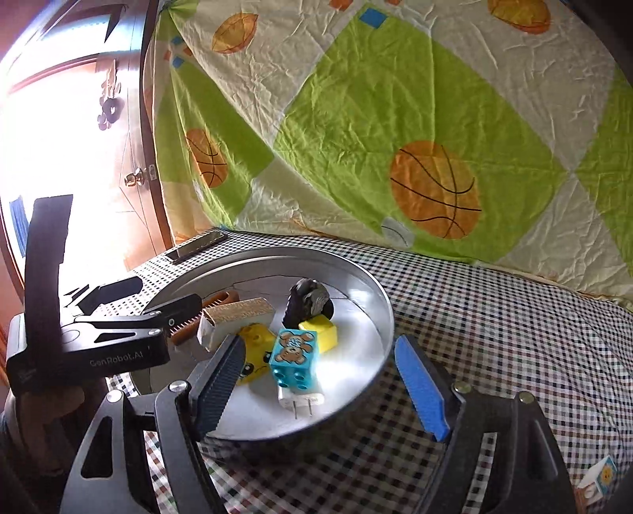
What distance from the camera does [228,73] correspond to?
1.210 ft

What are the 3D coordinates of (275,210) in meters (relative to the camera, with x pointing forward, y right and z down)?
(0.524, -0.096, -0.137)

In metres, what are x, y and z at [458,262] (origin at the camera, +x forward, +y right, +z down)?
(0.402, 0.260, -0.018)

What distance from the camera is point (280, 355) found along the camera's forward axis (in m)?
0.180

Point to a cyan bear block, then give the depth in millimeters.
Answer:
(295, 356), 179 millimeters

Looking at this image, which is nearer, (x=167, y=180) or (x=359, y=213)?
(x=359, y=213)

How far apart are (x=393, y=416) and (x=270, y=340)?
0.436 feet

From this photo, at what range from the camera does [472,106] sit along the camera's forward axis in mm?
241

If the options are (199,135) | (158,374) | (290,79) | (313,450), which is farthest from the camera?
(199,135)

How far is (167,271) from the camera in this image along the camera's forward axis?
44.5 cm

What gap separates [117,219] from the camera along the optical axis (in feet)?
2.921

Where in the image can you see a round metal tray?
[380,301]

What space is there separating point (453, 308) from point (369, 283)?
142 mm

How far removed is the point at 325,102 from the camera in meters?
0.339

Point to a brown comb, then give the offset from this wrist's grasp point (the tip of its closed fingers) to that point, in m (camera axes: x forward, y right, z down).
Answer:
[222, 297], offset (0.152, -0.120, -0.006)

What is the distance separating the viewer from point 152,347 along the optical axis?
10.2cm

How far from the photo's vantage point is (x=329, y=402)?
19.2 cm

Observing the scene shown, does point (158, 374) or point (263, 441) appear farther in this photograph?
point (158, 374)

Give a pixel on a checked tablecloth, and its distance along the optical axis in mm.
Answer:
[495, 316], 269 mm

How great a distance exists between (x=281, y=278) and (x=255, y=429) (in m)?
0.223

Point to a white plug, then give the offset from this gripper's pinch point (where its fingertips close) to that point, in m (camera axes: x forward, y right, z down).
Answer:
(301, 401), offset (0.053, -0.016, 0.072)

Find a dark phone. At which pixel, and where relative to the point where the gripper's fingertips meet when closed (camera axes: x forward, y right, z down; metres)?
(198, 245), offset (0.408, -0.295, -0.101)

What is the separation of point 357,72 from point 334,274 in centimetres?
32.8
